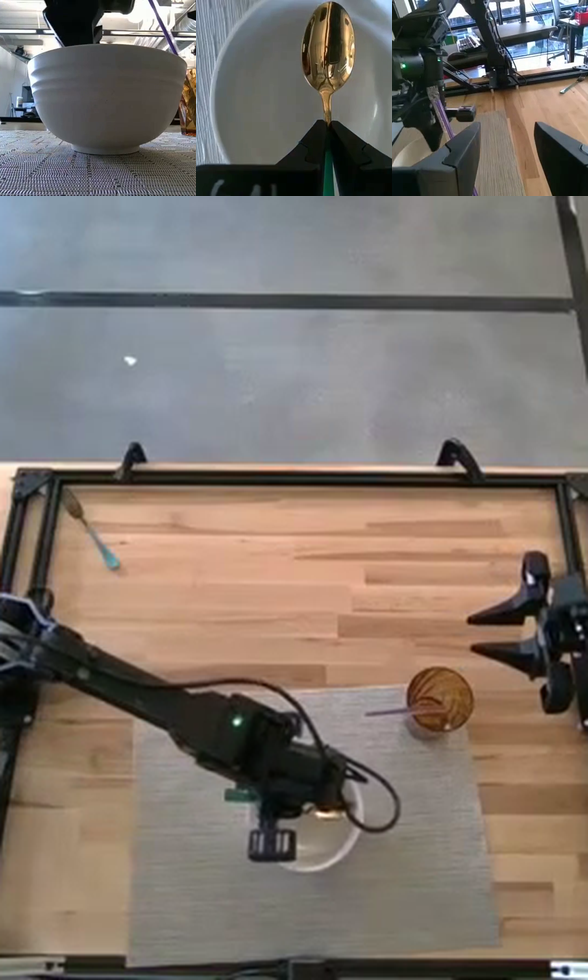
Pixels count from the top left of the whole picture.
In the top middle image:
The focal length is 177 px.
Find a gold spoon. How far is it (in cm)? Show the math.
Pixel: (328, 44)
Edge pixels: (302, 63), (353, 63)
Size in pixels = 353 - 302 = 51 px
Physical size ≈ 3.1 cm
Depth = focal length × physical size / size in pixels = 177 × 3.1 / 51 = 10.8 cm
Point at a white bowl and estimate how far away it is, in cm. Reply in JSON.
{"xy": [252, 109], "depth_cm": 16.6}
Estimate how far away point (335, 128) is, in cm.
9.3
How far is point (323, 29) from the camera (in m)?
0.102
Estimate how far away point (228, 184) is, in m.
0.035
